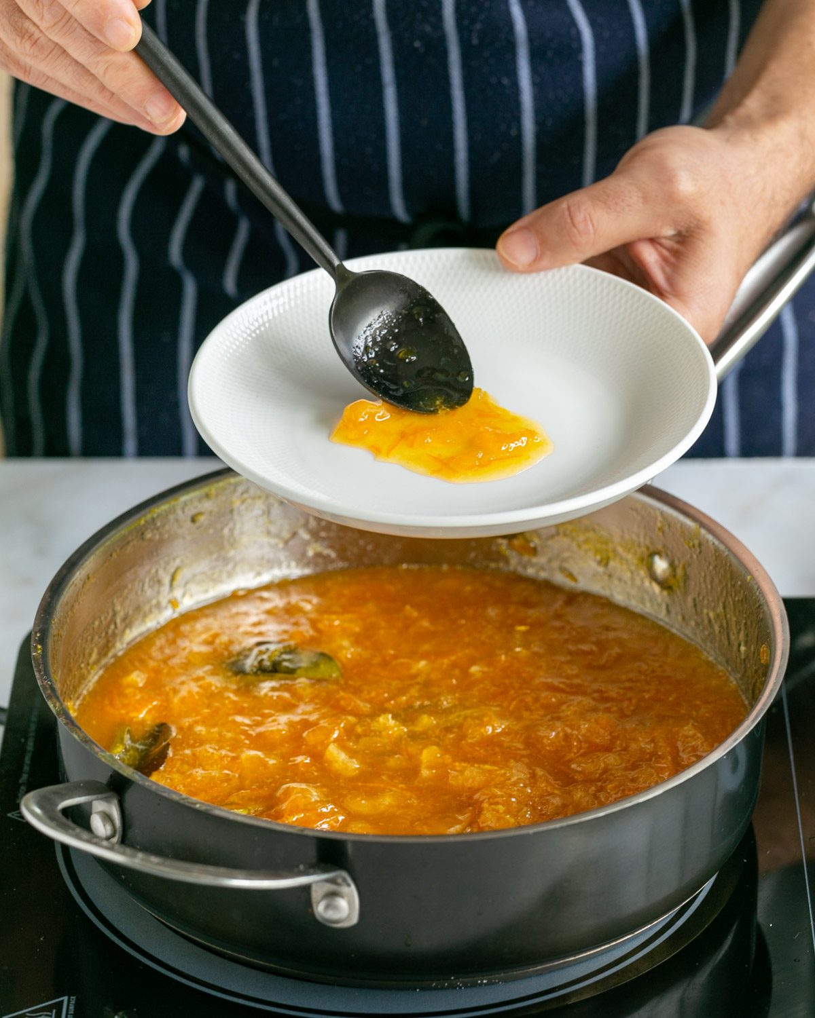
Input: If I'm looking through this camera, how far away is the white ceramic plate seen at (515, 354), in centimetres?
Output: 79.1 cm
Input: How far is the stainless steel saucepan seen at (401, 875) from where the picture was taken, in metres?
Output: 0.616 m
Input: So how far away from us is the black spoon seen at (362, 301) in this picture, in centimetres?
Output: 76.4 cm
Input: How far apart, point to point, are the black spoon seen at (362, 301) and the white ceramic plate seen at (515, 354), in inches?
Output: 2.9 in
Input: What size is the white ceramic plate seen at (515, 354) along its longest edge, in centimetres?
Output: 21.6 cm
